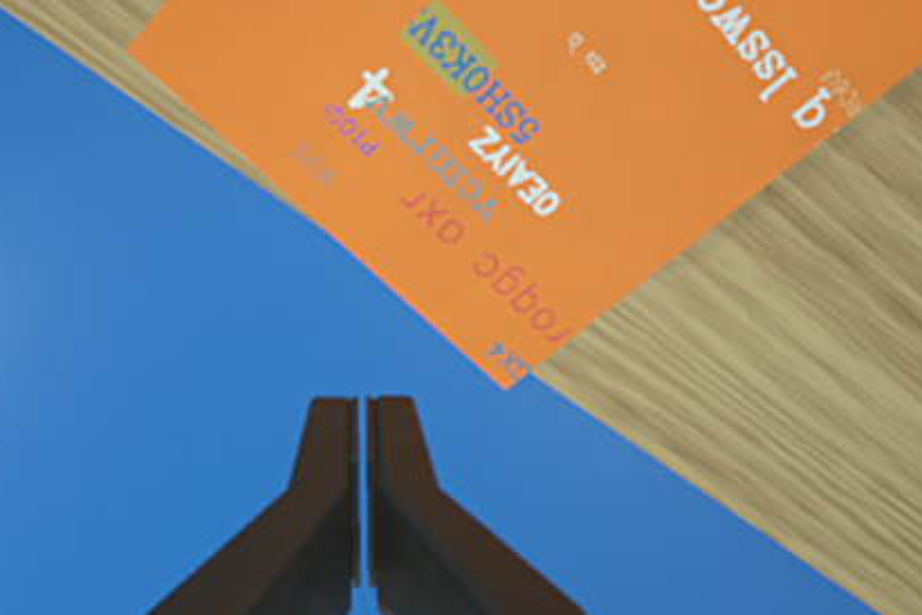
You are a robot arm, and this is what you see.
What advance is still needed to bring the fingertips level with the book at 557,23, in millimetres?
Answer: 101 millimetres
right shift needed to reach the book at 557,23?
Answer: yes
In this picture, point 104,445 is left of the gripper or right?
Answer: left
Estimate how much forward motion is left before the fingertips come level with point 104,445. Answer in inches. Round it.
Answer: 6 inches
